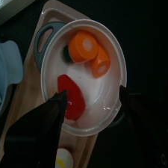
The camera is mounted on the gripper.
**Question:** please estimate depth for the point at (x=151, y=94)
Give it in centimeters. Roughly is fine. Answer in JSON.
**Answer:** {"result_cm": 25}

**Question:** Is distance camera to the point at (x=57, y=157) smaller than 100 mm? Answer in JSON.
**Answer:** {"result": false}

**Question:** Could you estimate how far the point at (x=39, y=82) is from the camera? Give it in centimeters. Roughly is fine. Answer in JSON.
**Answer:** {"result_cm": 19}

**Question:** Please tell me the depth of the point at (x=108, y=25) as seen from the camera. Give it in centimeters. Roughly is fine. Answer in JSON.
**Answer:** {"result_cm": 22}

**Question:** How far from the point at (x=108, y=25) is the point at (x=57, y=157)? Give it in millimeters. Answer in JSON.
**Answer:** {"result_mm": 195}

